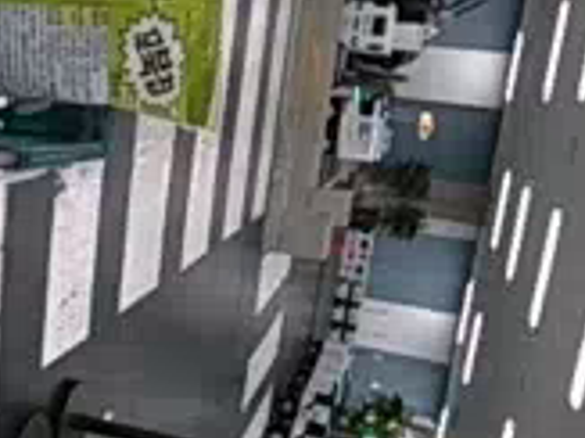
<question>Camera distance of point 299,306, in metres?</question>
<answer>Around 10.728 m</answer>
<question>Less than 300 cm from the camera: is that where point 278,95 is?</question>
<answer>No</answer>
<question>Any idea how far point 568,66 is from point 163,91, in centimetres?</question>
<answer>Around 971.4 cm</answer>
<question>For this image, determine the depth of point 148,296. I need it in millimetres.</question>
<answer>Around 3746 mm</answer>
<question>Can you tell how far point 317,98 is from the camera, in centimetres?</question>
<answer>Around 741.6 cm</answer>
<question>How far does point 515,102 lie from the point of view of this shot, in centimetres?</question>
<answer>Around 1376.5 cm</answer>
